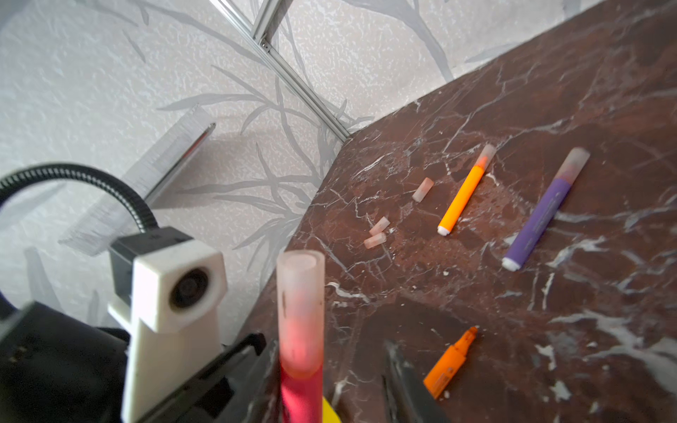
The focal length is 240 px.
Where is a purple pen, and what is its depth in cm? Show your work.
Location: (523, 245)
Opposite edges: (508, 269), (583, 148)
Apparent span = sqrt((583 - 508)**2 + (269 - 148)**2) = 142 px
Actual span ~ 13.7 cm
Depth = focal length * actual span / apparent span = 240 * 13.7 / 142 = 23.2 cm
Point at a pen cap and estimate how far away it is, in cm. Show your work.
Location: (574, 162)
Opposite edges: (563, 179), (583, 148)
Apparent span = sqrt((583 - 563)**2 + (179 - 148)**2) = 37 px
Actual span ~ 3.6 cm
Depth = focal length * actual span / apparent span = 240 * 3.6 / 37 = 23.4 cm
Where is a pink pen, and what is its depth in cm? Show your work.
Location: (306, 300)
Opposite edges: (279, 336), (323, 336)
Apparent span = 323 - 279 = 44 px
Actual span ~ 1.4 cm
Depth = focal length * actual span / apparent span = 240 * 1.4 / 44 = 7.6 cm
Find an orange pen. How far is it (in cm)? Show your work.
Location: (487, 153)
Opposite edges: (441, 234), (492, 145)
Apparent span = sqrt((492 - 441)**2 + (234 - 145)**2) = 103 px
Actual span ~ 13.6 cm
Depth = focal length * actual span / apparent span = 240 * 13.6 / 103 = 31.7 cm
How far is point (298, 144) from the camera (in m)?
0.791
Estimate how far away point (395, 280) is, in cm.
33.2
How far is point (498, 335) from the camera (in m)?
0.213
